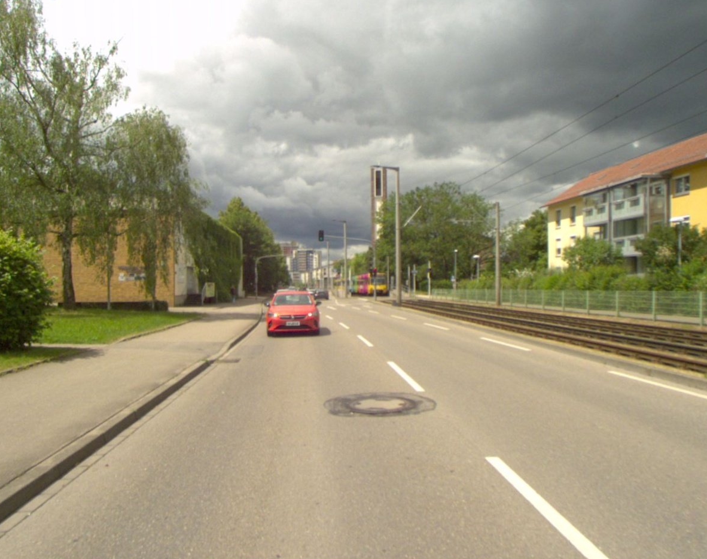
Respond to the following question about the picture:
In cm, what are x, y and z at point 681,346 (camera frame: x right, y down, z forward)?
(835, 177, 1490)

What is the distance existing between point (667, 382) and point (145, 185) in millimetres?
22326

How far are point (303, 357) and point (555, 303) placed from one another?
26.5 metres

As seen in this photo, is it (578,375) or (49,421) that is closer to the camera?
(49,421)

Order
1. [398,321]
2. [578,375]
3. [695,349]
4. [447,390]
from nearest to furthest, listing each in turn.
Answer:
[447,390] < [578,375] < [695,349] < [398,321]

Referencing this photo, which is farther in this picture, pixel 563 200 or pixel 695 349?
pixel 563 200

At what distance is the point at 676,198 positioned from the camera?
37.4 metres

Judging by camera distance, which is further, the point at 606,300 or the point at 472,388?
the point at 606,300

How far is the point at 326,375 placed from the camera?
33.1 feet

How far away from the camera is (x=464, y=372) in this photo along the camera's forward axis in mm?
9992

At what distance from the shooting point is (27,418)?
20.6 feet

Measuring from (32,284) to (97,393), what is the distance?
4030mm

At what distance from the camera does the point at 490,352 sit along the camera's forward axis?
1256 centimetres

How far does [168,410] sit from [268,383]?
7.71 feet

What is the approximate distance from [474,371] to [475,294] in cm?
3530

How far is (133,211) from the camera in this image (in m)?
22.9

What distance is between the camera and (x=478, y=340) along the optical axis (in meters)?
15.0

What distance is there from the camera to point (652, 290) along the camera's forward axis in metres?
25.5

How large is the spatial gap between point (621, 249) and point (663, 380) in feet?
104

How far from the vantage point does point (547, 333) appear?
18.7 m

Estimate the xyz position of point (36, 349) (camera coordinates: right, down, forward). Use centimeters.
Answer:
(-792, 173, 1274)

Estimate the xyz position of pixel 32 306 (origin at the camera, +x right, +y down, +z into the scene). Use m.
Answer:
(-6.56, 0.55, 10.46)

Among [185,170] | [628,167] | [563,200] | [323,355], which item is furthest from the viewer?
[563,200]
